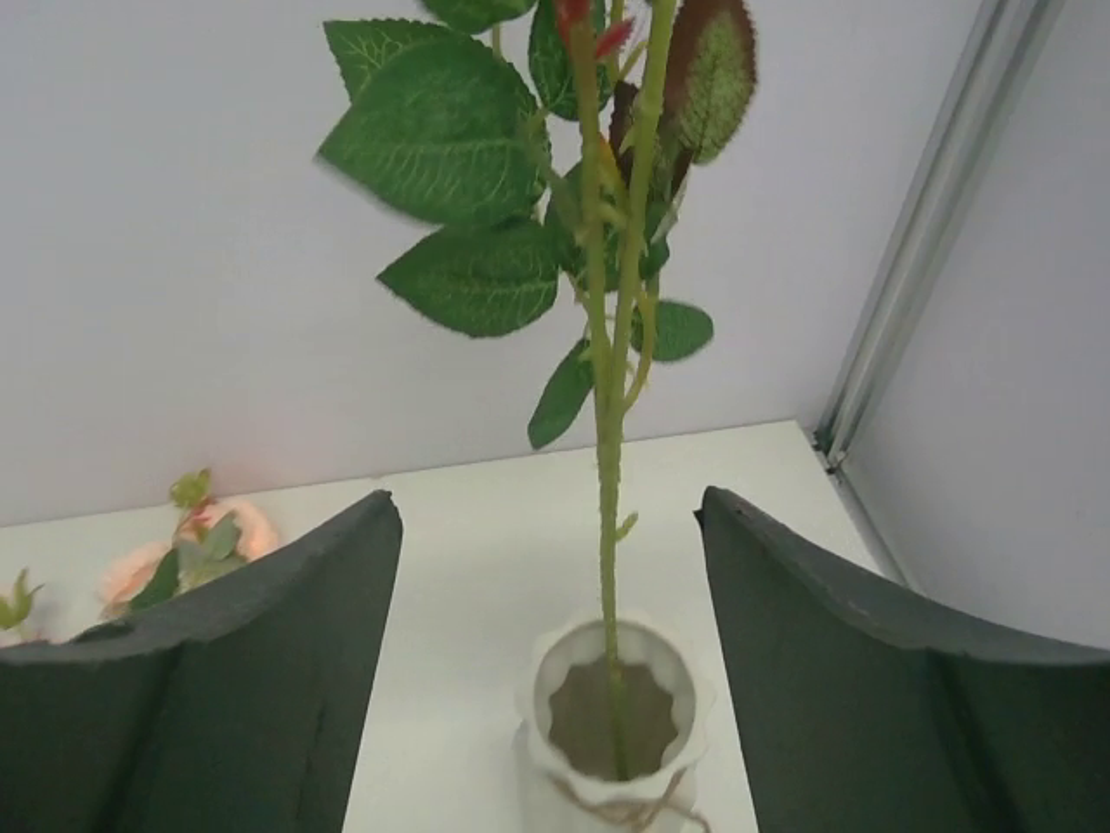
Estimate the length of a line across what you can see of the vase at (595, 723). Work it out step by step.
Actual size ≈ 6.3 cm
Opposite edges: (522, 723), (705, 723)
Apparent size = 705 - 522 = 183 px
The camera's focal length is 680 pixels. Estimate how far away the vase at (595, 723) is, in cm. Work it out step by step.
Depth = focal length * actual size / apparent size = 680 * 6.3 / 183 = 23.4 cm
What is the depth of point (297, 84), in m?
0.37
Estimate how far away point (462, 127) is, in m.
0.15
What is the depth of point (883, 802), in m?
0.07
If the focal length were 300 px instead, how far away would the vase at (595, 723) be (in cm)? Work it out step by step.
Depth = focal length * actual size / apparent size = 300 * 6.3 / 183 = 10.3 cm
